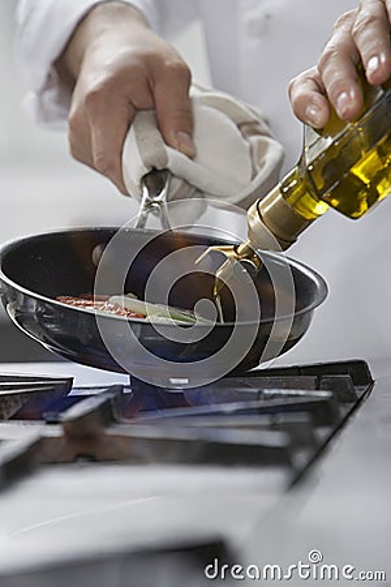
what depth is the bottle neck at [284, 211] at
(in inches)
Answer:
39
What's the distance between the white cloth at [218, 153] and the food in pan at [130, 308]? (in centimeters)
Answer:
30
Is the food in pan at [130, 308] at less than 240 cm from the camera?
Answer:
Yes.
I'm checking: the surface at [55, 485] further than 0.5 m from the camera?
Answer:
Yes.
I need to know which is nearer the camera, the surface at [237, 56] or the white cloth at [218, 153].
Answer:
white cloth at [218, 153]
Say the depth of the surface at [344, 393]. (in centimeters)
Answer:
99
